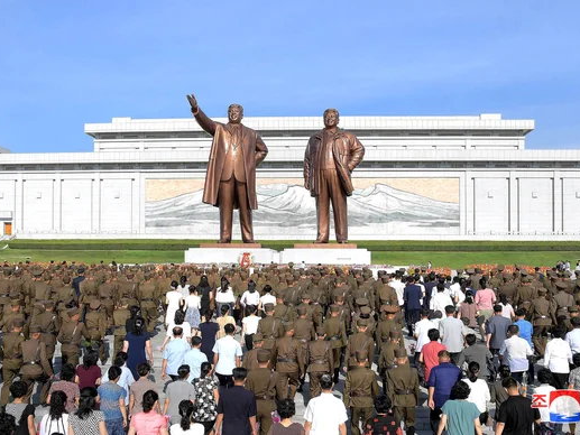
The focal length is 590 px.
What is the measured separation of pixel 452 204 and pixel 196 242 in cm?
2192

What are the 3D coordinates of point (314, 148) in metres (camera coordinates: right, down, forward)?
(0.94, -2.63, 22.31)

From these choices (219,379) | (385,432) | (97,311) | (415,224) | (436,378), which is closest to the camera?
(385,432)

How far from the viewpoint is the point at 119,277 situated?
47.2 ft

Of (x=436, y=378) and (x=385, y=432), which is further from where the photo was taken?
(x=436, y=378)

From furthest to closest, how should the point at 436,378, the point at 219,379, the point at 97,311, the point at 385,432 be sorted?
the point at 97,311 → the point at 219,379 → the point at 436,378 → the point at 385,432

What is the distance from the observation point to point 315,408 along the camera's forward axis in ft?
18.1

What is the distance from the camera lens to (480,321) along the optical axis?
11.0m

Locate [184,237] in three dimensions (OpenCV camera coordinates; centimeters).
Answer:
(-893, 166, 4960)

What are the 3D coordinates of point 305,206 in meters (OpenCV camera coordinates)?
(1.33, -0.90, 49.50)

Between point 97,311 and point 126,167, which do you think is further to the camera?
point 126,167

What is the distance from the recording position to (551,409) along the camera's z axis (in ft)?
17.1

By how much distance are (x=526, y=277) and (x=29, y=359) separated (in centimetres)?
1042

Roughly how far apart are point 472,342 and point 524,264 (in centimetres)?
3137

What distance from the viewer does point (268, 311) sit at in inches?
321

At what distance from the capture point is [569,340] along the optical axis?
8.11 metres

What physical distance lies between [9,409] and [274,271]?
9745 mm

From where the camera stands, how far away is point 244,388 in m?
5.79

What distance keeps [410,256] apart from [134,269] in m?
24.8

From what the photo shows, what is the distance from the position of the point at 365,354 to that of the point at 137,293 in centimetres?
796

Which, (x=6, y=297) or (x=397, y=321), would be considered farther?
(x=6, y=297)

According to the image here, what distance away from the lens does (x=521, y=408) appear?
5.53m

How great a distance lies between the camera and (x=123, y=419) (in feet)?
20.7
